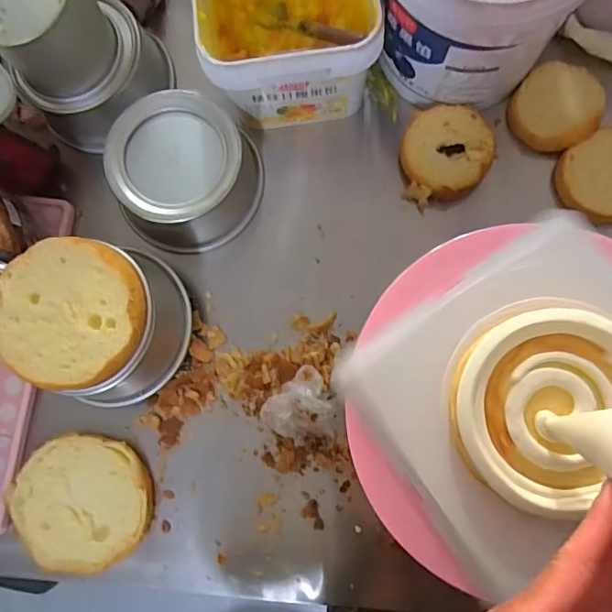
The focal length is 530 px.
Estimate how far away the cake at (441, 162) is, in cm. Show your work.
Opposite edges: (446, 104), (446, 201)
Real size ≈ 10.4 cm
Apparent size = 201 - 104 = 97 px
Depth = focal length × real size / apparent size = 530 × 10.4 / 97 = 56.8 cm
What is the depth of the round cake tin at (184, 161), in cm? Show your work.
Opposite edges: (184, 89), (184, 253)
Real size ≈ 17.2 cm
Apparent size = 253 - 89 = 164 px
Depth = focal length × real size / apparent size = 530 × 17.2 / 164 = 55.6 cm
